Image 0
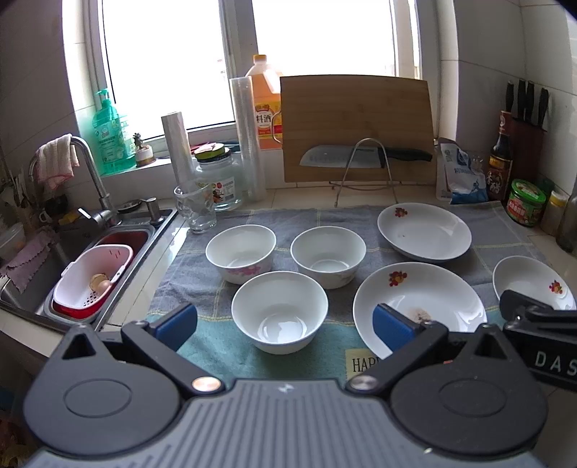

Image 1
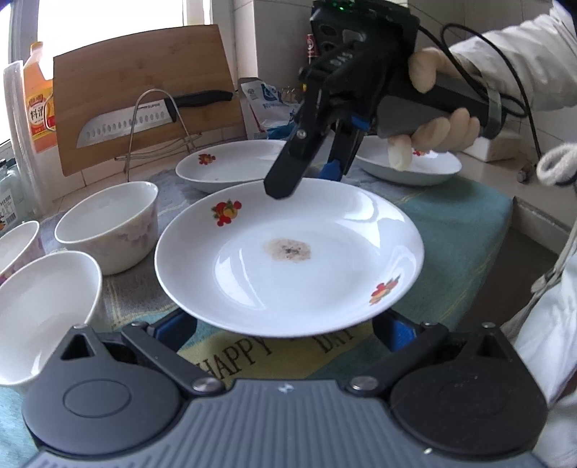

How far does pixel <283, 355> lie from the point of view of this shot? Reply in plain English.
Maybe 144mm.
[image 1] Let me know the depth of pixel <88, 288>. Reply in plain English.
The camera is 143mm from pixel <88, 288>.
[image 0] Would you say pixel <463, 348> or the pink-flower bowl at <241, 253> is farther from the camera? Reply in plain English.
I think the pink-flower bowl at <241, 253>.
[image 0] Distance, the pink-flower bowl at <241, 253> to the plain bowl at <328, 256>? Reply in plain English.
approx 149mm
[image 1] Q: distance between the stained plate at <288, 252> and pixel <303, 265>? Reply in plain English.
I'd say 18mm.
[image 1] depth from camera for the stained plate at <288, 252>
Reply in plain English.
197mm from the camera.
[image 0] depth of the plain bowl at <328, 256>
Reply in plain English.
Looks like 441mm.
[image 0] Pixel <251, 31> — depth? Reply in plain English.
Estimated at 561mm.
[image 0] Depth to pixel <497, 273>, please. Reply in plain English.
About 339mm.
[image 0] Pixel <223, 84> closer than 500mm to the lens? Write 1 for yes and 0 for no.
0
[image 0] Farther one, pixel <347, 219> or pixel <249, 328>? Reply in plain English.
Pixel <347, 219> lies farther out.
